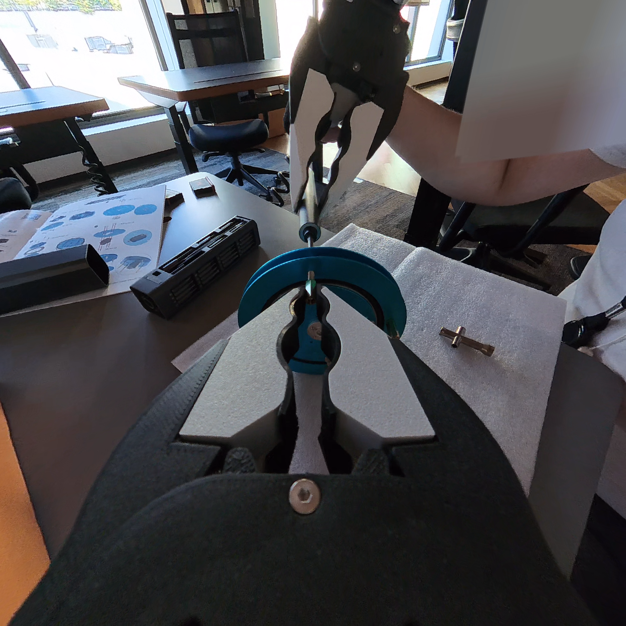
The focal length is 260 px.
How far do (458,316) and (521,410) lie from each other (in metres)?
0.099

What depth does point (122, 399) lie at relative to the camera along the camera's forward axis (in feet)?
0.749

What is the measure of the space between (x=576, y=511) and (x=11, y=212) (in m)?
0.813

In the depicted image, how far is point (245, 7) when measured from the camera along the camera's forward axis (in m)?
2.510

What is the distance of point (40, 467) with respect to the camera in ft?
0.638

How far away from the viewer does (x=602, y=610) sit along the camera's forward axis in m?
0.219

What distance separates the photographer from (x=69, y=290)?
314 millimetres

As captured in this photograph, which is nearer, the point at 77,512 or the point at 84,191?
the point at 77,512

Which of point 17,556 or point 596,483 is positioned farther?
point 596,483

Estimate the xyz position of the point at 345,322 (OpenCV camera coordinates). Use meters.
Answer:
(0.013, 0.004, 0.104)

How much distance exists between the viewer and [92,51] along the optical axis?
228.8 centimetres

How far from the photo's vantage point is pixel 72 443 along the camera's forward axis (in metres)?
0.205

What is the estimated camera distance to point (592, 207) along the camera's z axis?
89.4 centimetres

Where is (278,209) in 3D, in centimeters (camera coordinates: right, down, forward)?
(-6.0, -18.2, 46.0)

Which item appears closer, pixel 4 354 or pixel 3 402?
pixel 3 402

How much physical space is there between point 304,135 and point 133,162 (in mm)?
3377

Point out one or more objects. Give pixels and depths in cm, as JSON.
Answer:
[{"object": "black bit case", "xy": [200, 267], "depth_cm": 30.1}, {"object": "slim black screwdriver", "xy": [309, 206], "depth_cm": 21.6}, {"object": "white foam sheet", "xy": [474, 298], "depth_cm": 28.9}, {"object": "black sleeve", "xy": [51, 271], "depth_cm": 29.3}, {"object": "blue round disc assembly", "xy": [321, 264], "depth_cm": 15.3}, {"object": "open manual", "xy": [91, 230], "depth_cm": 41.1}]

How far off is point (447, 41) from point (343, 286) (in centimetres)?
725.2
